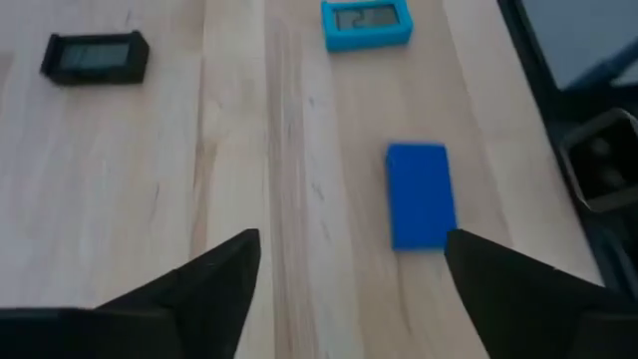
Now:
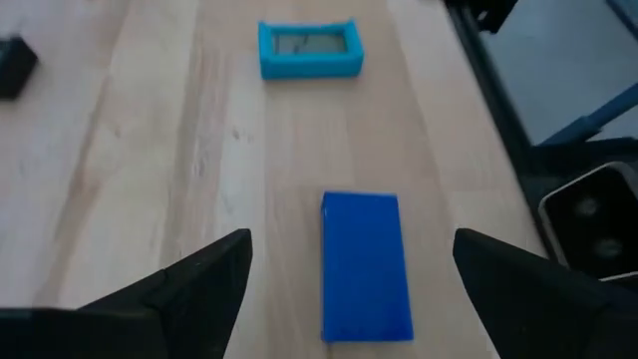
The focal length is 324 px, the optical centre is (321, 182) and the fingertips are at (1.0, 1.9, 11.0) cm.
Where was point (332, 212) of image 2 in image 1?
[394, 161]
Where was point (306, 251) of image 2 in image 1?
[375, 188]
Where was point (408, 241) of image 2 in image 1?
[454, 180]
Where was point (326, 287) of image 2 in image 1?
[394, 212]
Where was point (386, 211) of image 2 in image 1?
[436, 159]
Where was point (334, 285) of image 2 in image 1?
[399, 211]
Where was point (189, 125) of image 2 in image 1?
[274, 96]
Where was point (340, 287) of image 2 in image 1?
[404, 212]
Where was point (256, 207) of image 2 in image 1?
[334, 158]
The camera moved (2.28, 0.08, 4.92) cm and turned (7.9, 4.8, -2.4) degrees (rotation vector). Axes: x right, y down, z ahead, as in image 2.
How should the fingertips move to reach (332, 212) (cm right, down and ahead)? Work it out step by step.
In image 1: (394, 161)
Lens distortion: small
Corrected for the turn = (394, 161) rotated by (-7.9, -4.8, 2.4) degrees = (366, 208)
Parallax in x = 366 − 332 = 34 px
Pixels from centre = 366 − 321 = 45 px
Depth = (focal length × move right − pixels from centre × move ahead) / parallax = (324 × 2.28 − 45 × 4.92) / 34 = (738.72 − 221.4) / 34 = 517.32 / 34 = 15.2 cm
Right of the camera = (x − centre x) × depth / focal length = (332 − 321) × 15.2 / 324 = 0.5 cm
Down from the camera = (y − centre y) × depth / focal length = (212 − 182) × 15.2 / 324 = 1.4 cm
From the fingertips = (right, down, depth) − fingertips = (0.5, 1.4, 15.2) − (1.0, 1.9, 11.0) = (-0.5, -0.5, 4.2) cm
If I closed now, would that point be between the fingertips? no
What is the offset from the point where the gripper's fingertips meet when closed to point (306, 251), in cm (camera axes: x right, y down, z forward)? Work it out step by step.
In image 1: (375, 188)
Lens distortion: small
Corrected for the turn = (375, 188) rotated by (-7.9, -4.8, 2.4) degrees = (347, 235)
Parallax in x = 347 − 306 = 41 px
Pixels from centre = 347 − 321 = 26 px
Depth = (focal length × move right − pixels from centre × move ahead) / parallax = (324 × 2.28 − 26 × 4.92) / 41 = (738.72 − 127.92) / 41 = 610.8 / 41 = 14.9 cm
Right of the camera = (x − centre x) × depth / focal length = (306 − 321) × 14.9 / 324 = -0.7 cm
Down from the camera = (y − centre y) × depth / focal length = (251 − 182) × 14.9 / 324 = 3.2 cm
From the fingertips = (right, down, depth) − fingertips = (-0.7, 3.2, 14.9) − (1.0, 1.9, 11.0) = (-1.7, 1.3, 3.9) cm
If I closed now, would that point be between the fingertips? no
